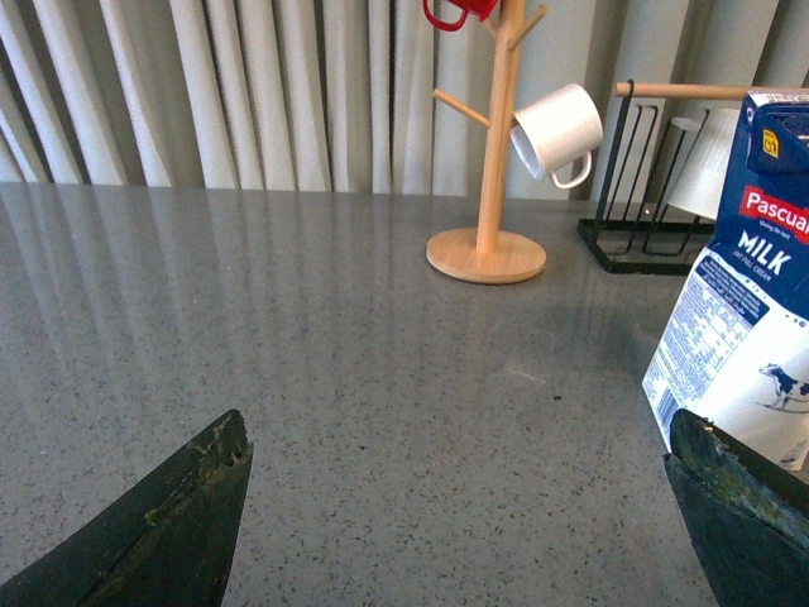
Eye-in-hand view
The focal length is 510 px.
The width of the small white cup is 78 mm.
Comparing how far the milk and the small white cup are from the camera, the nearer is the milk.
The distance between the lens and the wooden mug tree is 470 mm.
